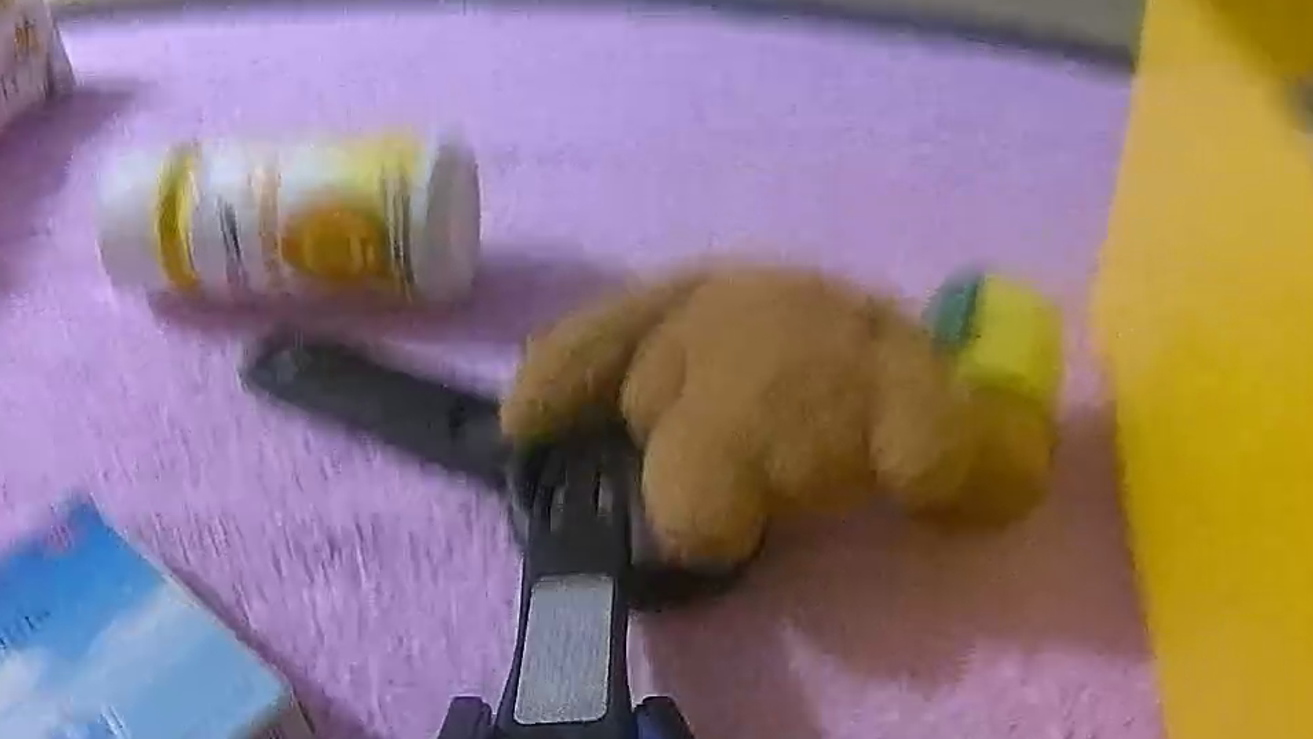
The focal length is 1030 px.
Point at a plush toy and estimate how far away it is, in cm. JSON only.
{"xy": [767, 398], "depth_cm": 19.5}
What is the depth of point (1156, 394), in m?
0.199
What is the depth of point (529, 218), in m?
0.312
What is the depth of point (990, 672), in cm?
19.7
